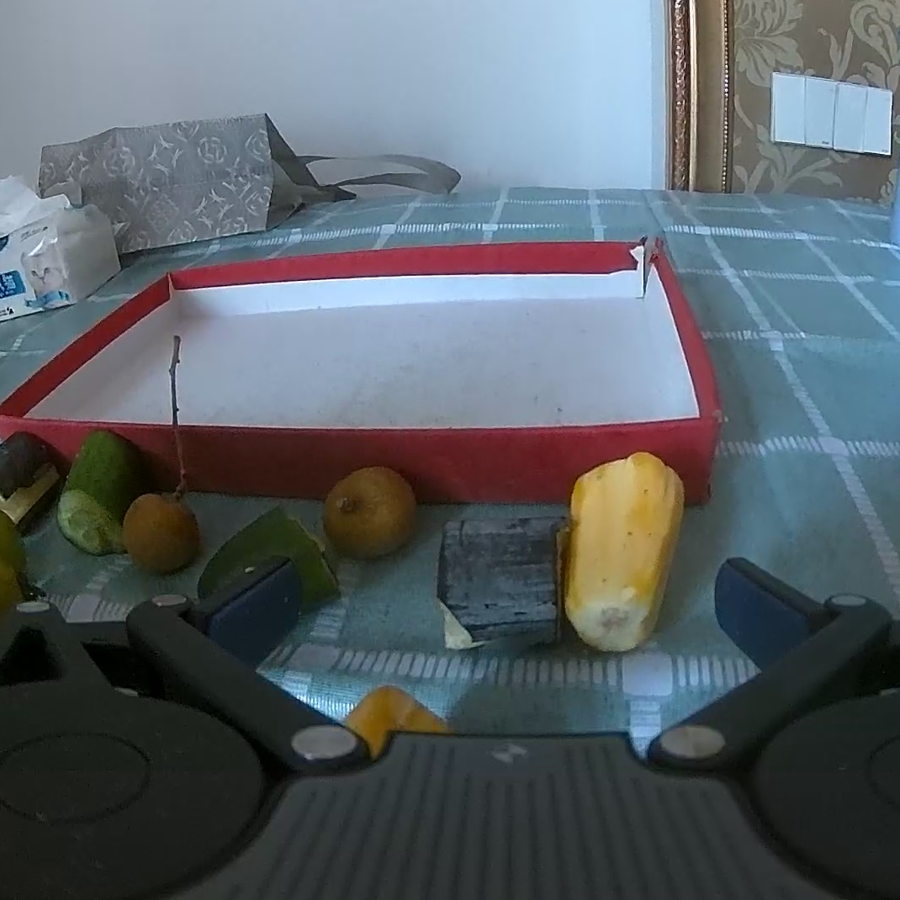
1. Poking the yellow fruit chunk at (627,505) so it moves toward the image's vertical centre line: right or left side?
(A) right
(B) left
(A) right
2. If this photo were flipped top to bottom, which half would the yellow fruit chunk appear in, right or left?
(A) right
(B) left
(A) right
